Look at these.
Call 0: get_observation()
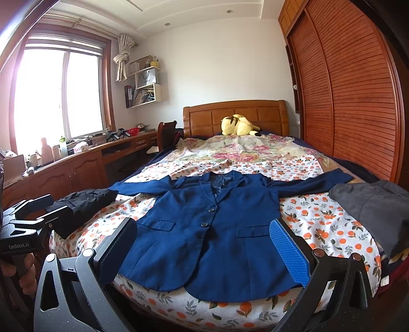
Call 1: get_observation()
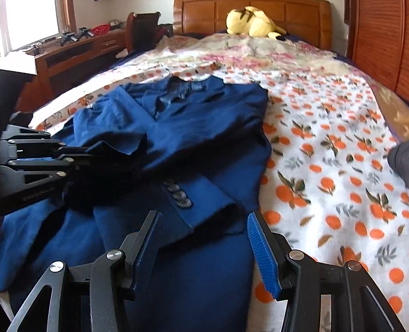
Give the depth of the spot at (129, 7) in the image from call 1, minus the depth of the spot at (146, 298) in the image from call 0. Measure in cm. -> 140.8
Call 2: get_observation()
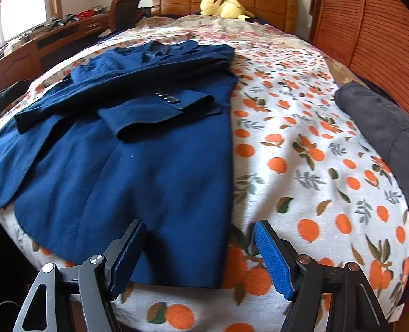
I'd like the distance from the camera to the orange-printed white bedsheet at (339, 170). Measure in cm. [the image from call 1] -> 26.3
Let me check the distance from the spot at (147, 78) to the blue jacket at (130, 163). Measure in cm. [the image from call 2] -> 18.3
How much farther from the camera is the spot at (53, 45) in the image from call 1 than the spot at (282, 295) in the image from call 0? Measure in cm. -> 97.9
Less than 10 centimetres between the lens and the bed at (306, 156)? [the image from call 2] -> No
